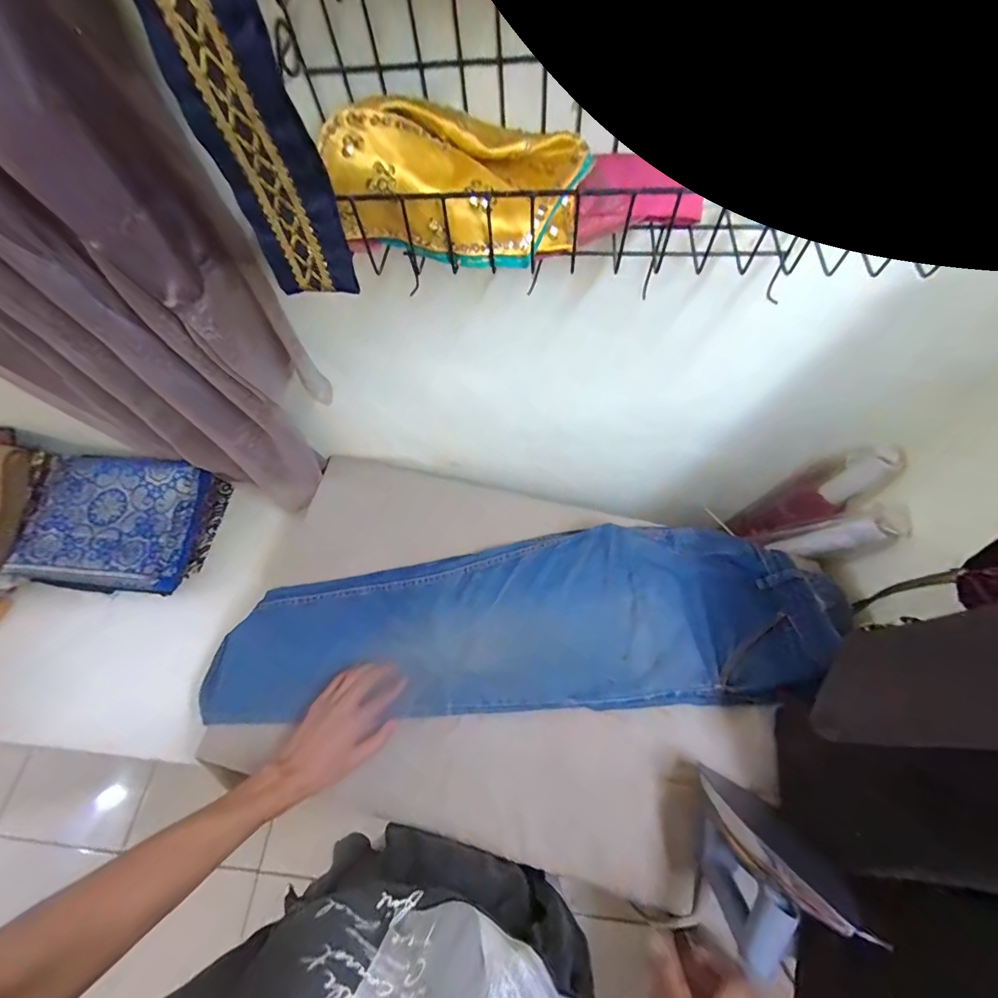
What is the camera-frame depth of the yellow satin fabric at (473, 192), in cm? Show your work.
Edge pixels: (320, 156), (575, 208)
True size parallel to the image plane ~ 16.1 cm
Size in pixels = sqrt((575 - 320)**2 + (208 - 156)**2) = 260 px
Focal length ~ 430 px
Distance from the camera = focal length * true size / size in pixels = 430 * 16.1 / 260 = 26.6 cm
